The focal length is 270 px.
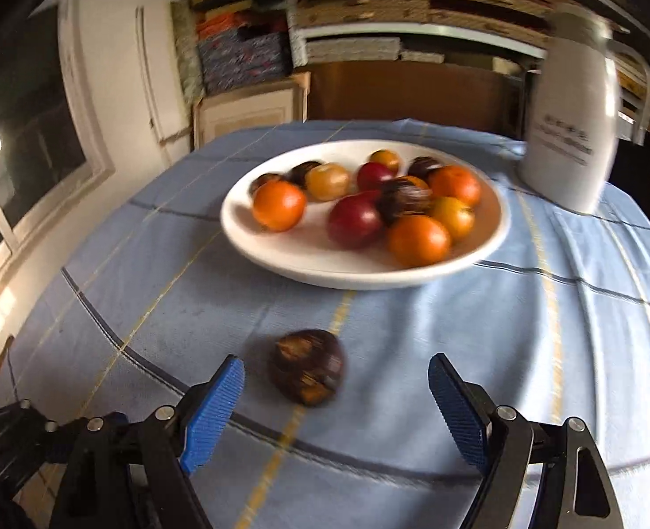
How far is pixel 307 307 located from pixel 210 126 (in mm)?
1372

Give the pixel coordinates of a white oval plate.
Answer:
[291,261]

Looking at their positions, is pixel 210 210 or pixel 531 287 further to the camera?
pixel 210 210

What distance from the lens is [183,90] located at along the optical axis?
1100mm

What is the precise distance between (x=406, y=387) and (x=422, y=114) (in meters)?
1.09

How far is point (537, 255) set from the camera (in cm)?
19.5

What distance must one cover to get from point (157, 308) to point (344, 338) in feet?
0.53

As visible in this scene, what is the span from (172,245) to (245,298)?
138 mm

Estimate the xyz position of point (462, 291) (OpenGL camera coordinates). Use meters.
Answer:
(0.098, -0.018, -0.176)

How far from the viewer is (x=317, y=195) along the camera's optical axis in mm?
258

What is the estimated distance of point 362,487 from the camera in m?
0.10

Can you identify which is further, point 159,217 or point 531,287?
point 159,217

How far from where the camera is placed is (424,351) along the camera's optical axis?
0.15 meters

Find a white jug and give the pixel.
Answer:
[565,133]

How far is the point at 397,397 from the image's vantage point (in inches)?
5.12

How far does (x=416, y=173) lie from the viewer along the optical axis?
241 mm

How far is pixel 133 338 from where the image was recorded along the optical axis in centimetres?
17.8

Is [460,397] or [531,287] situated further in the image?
[531,287]

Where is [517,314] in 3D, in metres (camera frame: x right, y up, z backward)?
(0.135, -0.033, -0.154)
